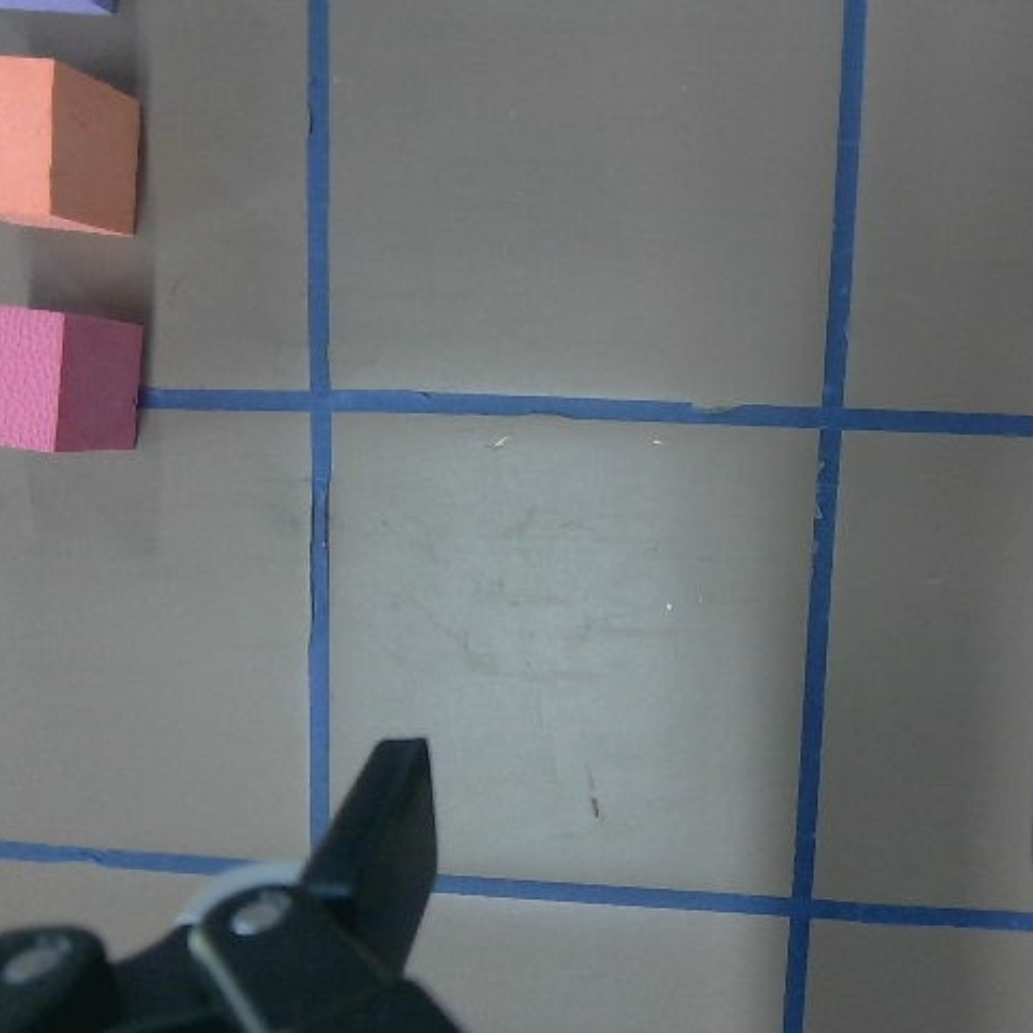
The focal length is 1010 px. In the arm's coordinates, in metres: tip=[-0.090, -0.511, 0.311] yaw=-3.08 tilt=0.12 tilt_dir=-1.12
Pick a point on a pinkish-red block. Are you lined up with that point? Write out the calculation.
Pinkish-red block: pixel (46, 377)
Where the gripper would land: (731, 530)
Offset right in the picture ≈ -0.286 m
Offset up in the picture ≈ 0.072 m
Picture right, in the arm's axes = (cos(yaw), sin(yaw)) = (cos(-3.08), sin(-3.08)) = (-0.998, -0.062)
Picture up, in the arm's axes = (-sin(yaw), cos(yaw)) = (0.062, -0.998)
Move = offset right × picture right + offset up × picture up = -0.286 × (-0.998, -0.062) + 0.072 × (0.062, -0.998) = (0.290, -0.054) m
Target = tip + move = (-0.090, -0.511) + (0.290, -0.054) = (0.200, -0.565) m
Distance to move = √(0.290² + (-0.054)²) = 0.295 m
Lined up (within 0.02 m)? 0.295 ≥ 0.02, so no
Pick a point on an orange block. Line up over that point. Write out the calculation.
Orange block: pixel (41, 145)
Where the gripper would land: (731, 530)
Offset right in the picture ≈ -0.281 m
Offset up in the picture ≈ 0.167 m
Picture right, in the arm's axes = (cos(yaw), sin(yaw)) = (cos(-3.08), sin(-3.08)) = (-0.998, -0.062)
Picture up, in the arm's axes = (-sin(yaw), cos(yaw)) = (0.062, -0.998)
Move = offset right × picture right + offset up × picture up = -0.281 × (-0.998, -0.062) + 0.167 × (0.062, -0.998) = (0.291, -0.149) m
Target = tip + move = (-0.090, -0.511) + (0.291, -0.149) = (0.201, -0.660) m
Distance to move = √(0.291² + (-0.149)²) = 0.327 m
Lined up to begin with (within 0.02 m)? 0.327 ≥ 0.02, so no
